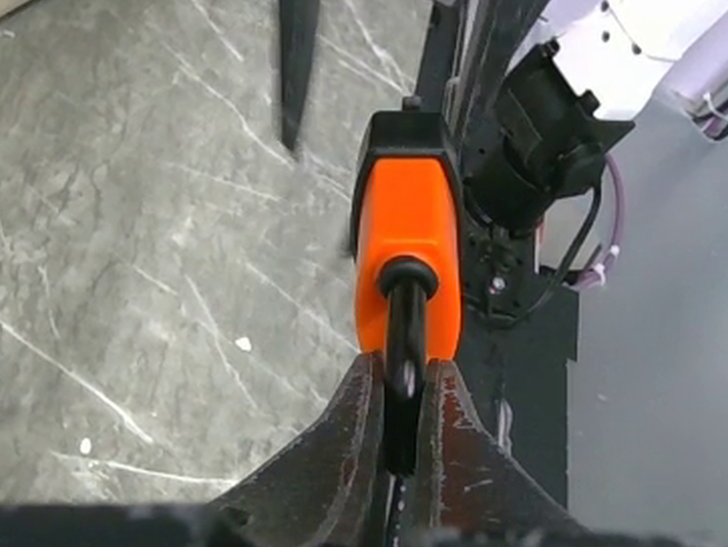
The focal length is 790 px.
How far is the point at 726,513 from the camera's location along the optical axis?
1.793ft

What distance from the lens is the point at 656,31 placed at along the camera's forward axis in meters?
0.451

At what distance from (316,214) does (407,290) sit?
1.394 ft

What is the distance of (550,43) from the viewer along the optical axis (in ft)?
1.639

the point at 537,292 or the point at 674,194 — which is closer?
the point at 537,292

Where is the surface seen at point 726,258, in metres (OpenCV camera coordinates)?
(0.344, -0.014, 0.714)

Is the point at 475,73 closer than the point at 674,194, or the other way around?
the point at 475,73

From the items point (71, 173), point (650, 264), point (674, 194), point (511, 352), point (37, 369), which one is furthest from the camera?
point (674, 194)

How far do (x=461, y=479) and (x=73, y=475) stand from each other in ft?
1.195

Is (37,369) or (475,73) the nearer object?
(475,73)

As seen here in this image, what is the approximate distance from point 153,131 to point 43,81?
0.074 m

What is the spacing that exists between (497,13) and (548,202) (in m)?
0.418

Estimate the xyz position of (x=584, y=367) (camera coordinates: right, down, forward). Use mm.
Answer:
(163, 69, 569)

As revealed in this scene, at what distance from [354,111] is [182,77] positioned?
0.437 ft

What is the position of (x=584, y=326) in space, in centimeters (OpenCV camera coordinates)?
(17.0, 4.1, 59.3)

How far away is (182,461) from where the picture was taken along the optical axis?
0.431 meters

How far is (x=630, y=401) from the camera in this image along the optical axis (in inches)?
22.43

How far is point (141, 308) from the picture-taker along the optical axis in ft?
1.544

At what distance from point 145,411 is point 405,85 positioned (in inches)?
14.33

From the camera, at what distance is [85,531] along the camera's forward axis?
0.120 feet

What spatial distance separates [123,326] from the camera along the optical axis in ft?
1.512

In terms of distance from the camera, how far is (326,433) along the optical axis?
0.342 ft

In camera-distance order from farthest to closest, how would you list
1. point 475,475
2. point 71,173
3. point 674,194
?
1. point 674,194
2. point 71,173
3. point 475,475
